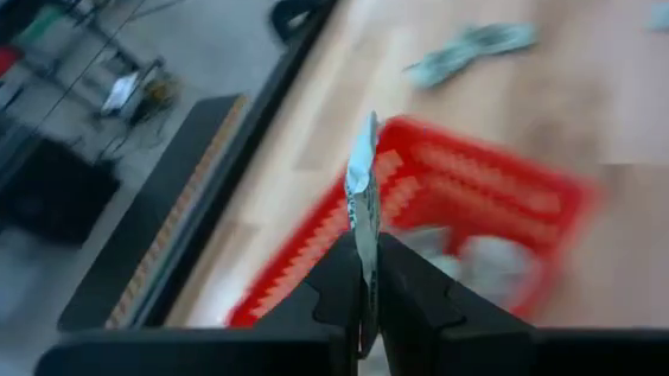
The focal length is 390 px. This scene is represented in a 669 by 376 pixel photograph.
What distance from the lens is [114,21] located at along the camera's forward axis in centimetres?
372.6

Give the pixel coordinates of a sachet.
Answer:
(363, 196)

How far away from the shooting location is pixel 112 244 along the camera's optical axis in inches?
77.23

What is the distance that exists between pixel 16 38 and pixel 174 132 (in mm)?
1504

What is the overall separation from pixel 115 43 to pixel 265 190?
3.284 meters

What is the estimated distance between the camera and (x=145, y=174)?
2.188 metres

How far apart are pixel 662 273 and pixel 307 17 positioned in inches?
15.04

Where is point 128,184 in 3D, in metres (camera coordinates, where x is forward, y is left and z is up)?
(2.238, 1.210, 0.021)

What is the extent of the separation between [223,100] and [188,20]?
158.2cm

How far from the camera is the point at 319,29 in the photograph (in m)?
0.421

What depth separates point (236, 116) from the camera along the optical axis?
2.011 m

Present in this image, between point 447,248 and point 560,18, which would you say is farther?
point 560,18

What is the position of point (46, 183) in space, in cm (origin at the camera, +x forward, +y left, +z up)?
(202.2, 153.7, 2.5)

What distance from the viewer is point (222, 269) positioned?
0.989 ft

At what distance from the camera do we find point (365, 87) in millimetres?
336

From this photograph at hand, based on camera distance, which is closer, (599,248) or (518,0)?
(599,248)

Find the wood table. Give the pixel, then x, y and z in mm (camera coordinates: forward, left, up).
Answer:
(613,71), at (228, -168, 70)

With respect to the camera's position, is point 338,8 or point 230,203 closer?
point 230,203

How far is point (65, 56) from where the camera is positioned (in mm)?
3371
